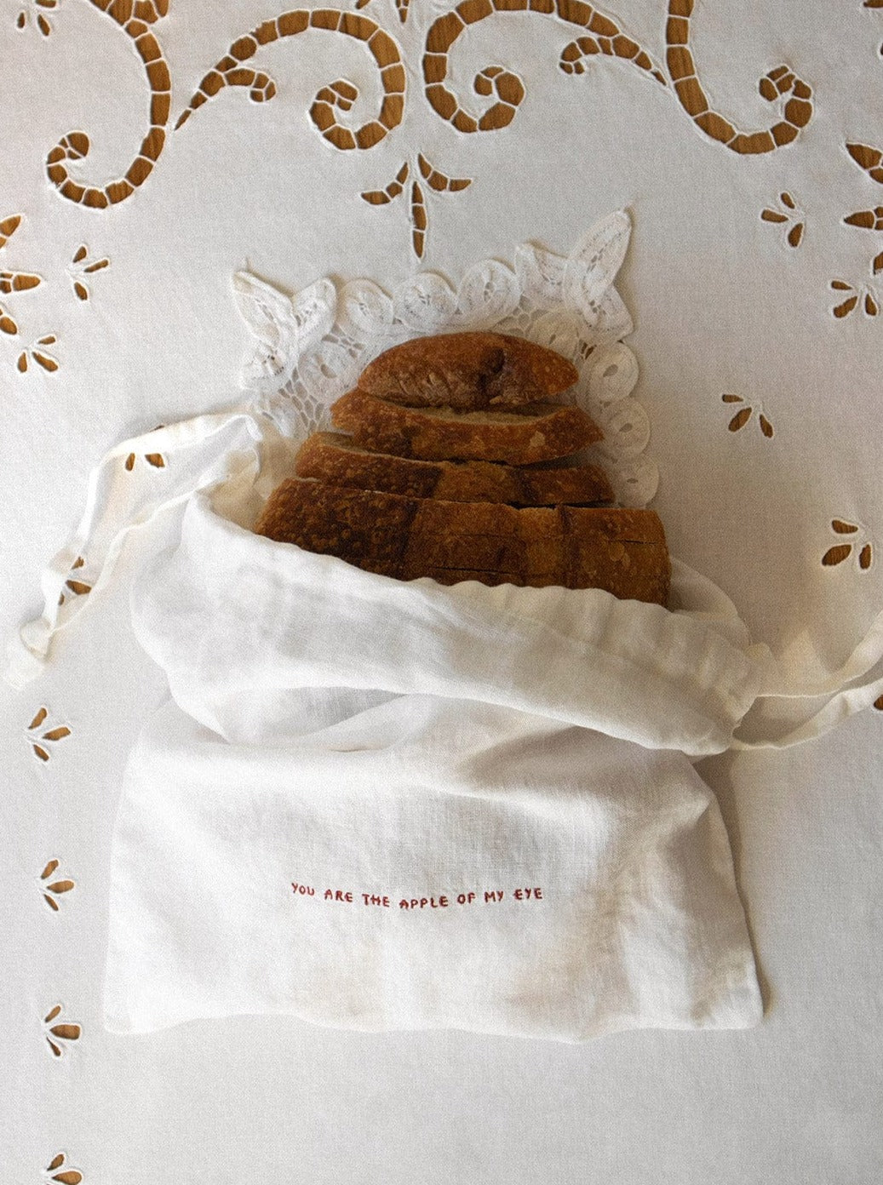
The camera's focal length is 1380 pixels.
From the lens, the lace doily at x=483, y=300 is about sixty-four centimetres away.
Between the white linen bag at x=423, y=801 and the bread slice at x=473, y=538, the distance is twelve centimetres.
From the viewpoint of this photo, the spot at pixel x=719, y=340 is sixty-four centimetres away.
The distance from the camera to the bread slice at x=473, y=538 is fifty-eight centimetres.
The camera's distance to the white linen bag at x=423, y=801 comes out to sixty-one centimetres.
